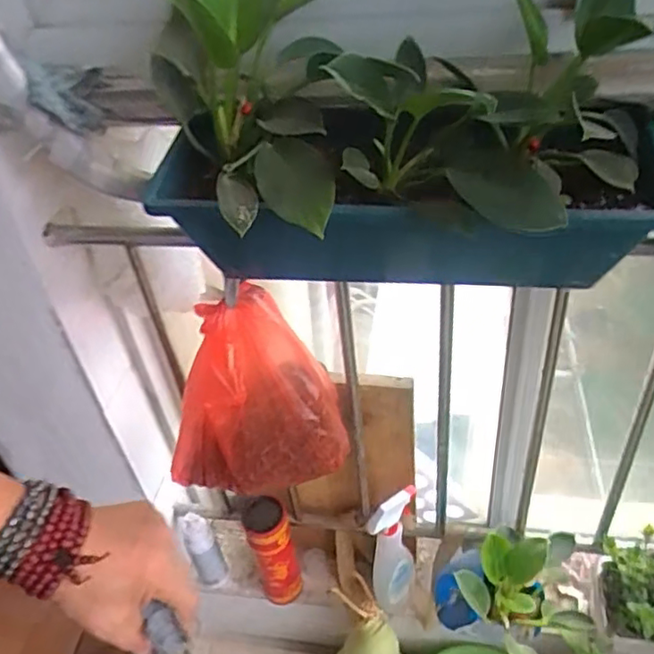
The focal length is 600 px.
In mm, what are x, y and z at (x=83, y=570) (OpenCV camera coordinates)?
(-171, 171, 434)

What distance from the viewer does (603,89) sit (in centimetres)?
54.1

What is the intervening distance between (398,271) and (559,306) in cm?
27.4

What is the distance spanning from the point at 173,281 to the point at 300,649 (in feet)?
2.97

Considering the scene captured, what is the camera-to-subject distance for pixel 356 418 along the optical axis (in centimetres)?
95.9

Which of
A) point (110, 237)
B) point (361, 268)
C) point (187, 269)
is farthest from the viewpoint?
point (187, 269)

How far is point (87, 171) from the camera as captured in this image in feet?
2.19

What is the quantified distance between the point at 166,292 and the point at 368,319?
4.557 feet

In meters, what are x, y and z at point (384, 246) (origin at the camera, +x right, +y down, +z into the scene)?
(0.053, -0.075, 0.555)

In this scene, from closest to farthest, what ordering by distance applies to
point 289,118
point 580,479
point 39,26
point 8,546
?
point 8,546, point 289,118, point 39,26, point 580,479

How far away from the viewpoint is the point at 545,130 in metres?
0.53

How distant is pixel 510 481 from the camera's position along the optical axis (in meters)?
1.06

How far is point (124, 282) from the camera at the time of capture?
0.83 meters

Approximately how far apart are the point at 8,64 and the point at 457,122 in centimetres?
44.1

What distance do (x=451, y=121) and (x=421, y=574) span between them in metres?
0.94

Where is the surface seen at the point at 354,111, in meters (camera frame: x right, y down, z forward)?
(0.028, -0.221, 0.611)

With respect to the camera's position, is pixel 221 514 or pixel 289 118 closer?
pixel 289 118

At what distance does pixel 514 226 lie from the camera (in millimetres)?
463

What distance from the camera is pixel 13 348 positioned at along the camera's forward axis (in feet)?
2.88

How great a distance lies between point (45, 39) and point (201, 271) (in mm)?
337

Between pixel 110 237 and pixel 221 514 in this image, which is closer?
pixel 110 237

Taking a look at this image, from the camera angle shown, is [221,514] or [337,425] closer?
[337,425]

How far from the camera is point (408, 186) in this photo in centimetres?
57.8
